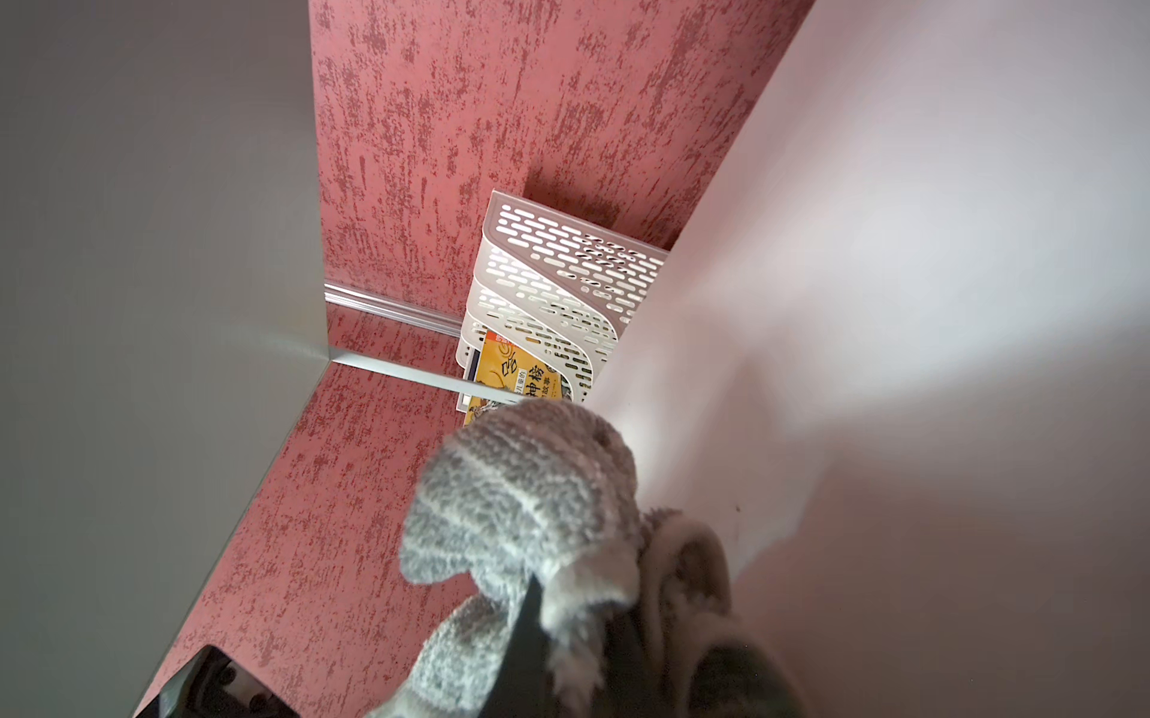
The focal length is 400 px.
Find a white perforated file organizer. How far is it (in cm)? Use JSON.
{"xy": [565, 277], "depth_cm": 49.4}
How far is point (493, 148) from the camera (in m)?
0.540
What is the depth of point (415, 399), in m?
0.872
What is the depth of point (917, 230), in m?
0.077
